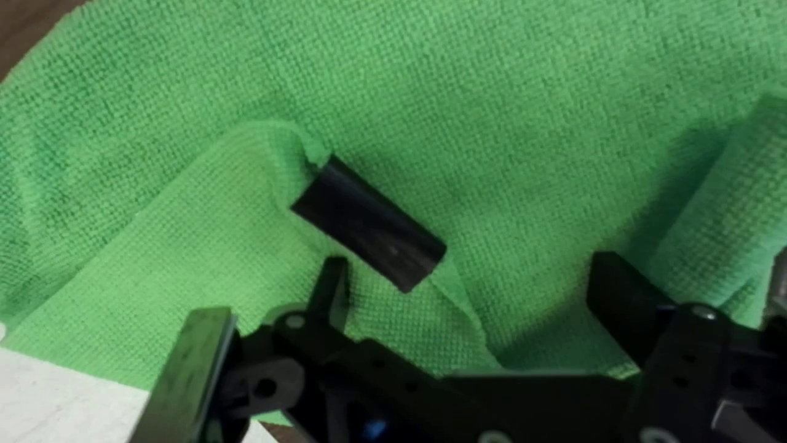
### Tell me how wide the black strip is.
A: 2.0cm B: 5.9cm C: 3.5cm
A

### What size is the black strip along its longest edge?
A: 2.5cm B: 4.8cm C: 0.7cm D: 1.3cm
B

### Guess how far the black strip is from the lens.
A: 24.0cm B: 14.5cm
B

